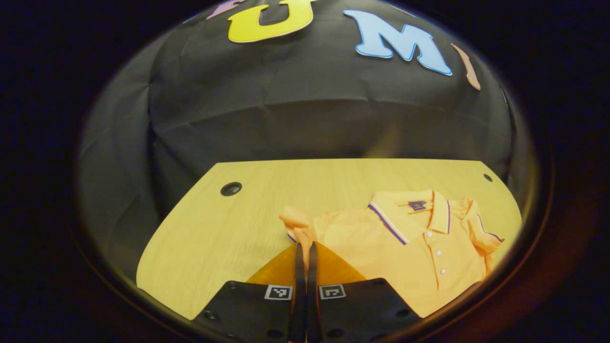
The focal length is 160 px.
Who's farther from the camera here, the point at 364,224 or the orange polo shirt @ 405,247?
the point at 364,224
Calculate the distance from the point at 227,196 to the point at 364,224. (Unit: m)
about 0.287 meters
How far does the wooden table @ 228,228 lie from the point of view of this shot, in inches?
about 9.0 inches
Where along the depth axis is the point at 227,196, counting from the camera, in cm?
about 31.0 centimeters
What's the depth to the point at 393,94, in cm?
about 35.9 centimeters
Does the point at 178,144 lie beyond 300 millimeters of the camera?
yep
